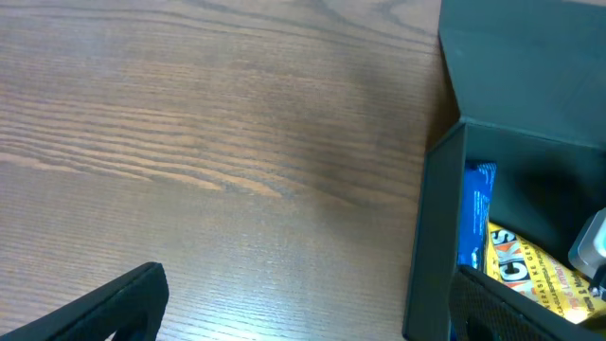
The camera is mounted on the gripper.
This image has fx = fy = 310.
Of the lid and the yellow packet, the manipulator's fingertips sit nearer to the yellow packet.
